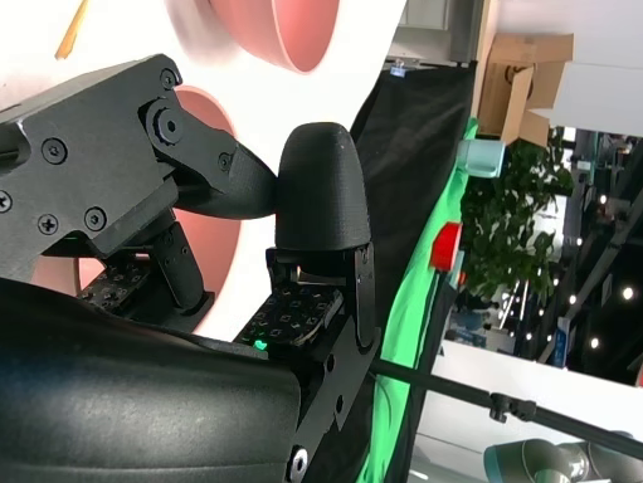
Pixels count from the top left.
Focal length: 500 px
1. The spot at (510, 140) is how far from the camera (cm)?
About 216.6 centimetres from the camera.
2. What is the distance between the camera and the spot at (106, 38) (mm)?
I'd estimate 233 millimetres.
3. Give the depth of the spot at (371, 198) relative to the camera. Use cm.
Looks like 100.9 centimetres.
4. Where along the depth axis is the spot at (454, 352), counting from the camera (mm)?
It's 2160 millimetres away.
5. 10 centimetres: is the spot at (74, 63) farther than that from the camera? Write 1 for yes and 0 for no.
1
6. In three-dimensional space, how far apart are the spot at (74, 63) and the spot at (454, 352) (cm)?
It's about 213.7 centimetres.
